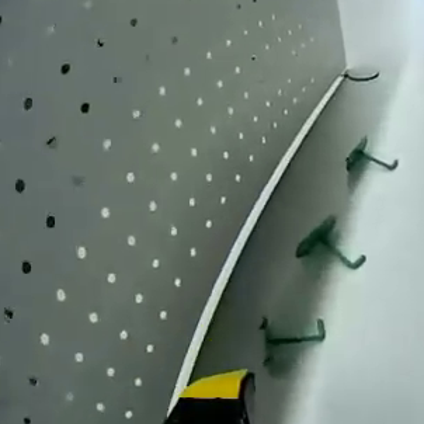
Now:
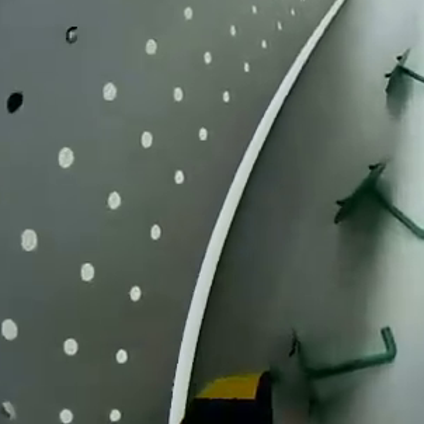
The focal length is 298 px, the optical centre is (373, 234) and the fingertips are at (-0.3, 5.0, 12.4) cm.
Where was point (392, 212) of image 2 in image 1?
[334, 253]
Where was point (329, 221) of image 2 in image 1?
[295, 257]
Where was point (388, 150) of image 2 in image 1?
[340, 211]
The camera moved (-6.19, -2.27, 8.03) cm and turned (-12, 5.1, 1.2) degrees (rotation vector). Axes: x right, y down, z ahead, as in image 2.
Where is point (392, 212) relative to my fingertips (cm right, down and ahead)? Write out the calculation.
In image 1: (334, 253)
Lens distortion: small
Corrected for the turn = (334, 253) rotated by (12, -5.1, -1.2) degrees = (306, 191)
Parallax in x = 306 - 392 = -86 px
Pixels from centre = 306 - 373 = -67 px
Depth = (focal length * move right - pixels from centre * move ahead) / parallax = (298 * (-6.19) - (-67) * 8.03) / (-86) = (-1844.62 - (-538.01)) / (-86) = -1306.61 / (-86) = 15.2 cm
Right of the camera = (x - centre x) * depth / focal length = (392 - 373) * 15.2 / 298 = 1.0 cm
Down from the camera = (y - centre y) * depth / focal length = (212 - 234) * 15.2 / 298 = -1.1 cm
From the fingertips = (right, down, depth) - fingertips = (1.0, -1.1, 15.2) - (-0.3, 5.0, 12.4) = (1.3, -6.1, 2.8) cm
If I closed now, would that point be between the fingertips? no
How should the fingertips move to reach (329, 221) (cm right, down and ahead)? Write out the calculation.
In image 1: (295, 257)
Lens distortion: small
Corrected for the turn = (295, 257) rotated by (12, -5.1, -1.2) degrees = (265, 196)
Parallax in x = 265 - 329 = -64 px
Pixels from centre = 265 - 373 = -108 px
Depth = (focal length * move right - pixels from centre * move ahead) / parallax = (298 * (-6.19) - (-108) * 8.03) / (-64) = (-1844.62 - (-867.24)) / (-64) = -977.38 / (-64) = 15.3 cm
Right of the camera = (x - centre x) * depth / focal length = (329 - 373) * 15.3 / 298 = -2.3 cm
Down from the camera = (y - centre y) * depth / focal length = (221 - 234) * 15.3 / 298 = -0.7 cm
From the fingertips = (right, down, depth) - fingertips = (-2.3, -0.7, 15.3) - (-0.3, 5.0, 12.4) = (-2.0, -5.7, 2.9) cm
If I closed now, would that point be between the fingertips? no
